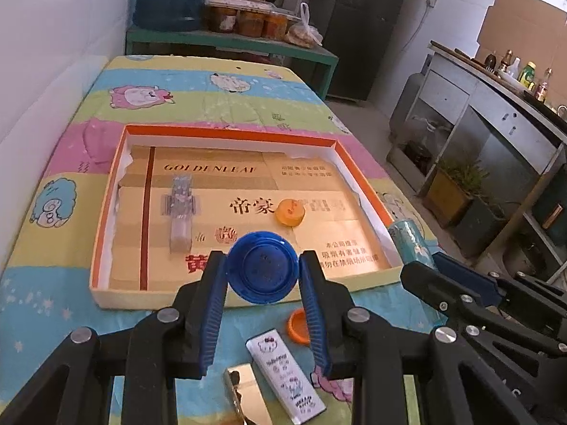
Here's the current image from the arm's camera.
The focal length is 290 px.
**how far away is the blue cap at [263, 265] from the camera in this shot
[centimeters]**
Roughly 12.1 centimeters.

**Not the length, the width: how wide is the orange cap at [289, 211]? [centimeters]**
Best guess: 3.1 centimeters.

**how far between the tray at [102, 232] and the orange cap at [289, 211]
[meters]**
0.185 meters

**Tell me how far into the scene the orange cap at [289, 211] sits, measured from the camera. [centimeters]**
Roughly 30.5 centimeters.

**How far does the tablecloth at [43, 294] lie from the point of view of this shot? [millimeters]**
Approximately 177 millimeters.

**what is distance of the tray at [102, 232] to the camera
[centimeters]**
I'd estimate 21.7 centimeters.

